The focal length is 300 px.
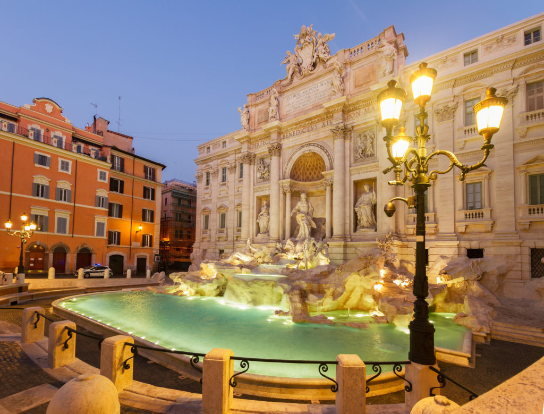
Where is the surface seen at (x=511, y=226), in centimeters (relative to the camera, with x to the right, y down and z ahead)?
(1193, 95, 1469)

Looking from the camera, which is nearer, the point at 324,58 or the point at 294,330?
the point at 294,330

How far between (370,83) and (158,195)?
87.4 feet

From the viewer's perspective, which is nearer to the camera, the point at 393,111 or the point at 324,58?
the point at 393,111

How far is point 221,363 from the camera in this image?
4145 millimetres

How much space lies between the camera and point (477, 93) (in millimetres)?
16344

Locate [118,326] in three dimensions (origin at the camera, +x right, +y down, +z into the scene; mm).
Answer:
(-5503, 4292, 10602)

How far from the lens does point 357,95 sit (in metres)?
20.0

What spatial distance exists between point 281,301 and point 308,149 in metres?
12.6

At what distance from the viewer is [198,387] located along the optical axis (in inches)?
236

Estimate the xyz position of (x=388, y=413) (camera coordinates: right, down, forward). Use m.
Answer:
(1.69, 2.99, 4.27)

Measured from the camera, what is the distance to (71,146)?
90.8 ft

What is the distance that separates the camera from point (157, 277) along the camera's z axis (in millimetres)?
24344

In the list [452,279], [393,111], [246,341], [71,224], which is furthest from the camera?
[71,224]

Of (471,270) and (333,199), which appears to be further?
(333,199)

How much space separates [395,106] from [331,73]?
1902cm

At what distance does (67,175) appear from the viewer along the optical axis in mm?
27156

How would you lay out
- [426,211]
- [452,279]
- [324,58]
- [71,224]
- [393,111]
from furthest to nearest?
1. [71,224]
2. [324,58]
3. [426,211]
4. [452,279]
5. [393,111]

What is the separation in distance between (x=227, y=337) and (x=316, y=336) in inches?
113

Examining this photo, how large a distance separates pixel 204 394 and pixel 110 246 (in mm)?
30356

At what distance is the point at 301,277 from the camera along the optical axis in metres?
15.0

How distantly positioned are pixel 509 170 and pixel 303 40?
17.2 meters

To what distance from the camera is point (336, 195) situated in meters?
20.2
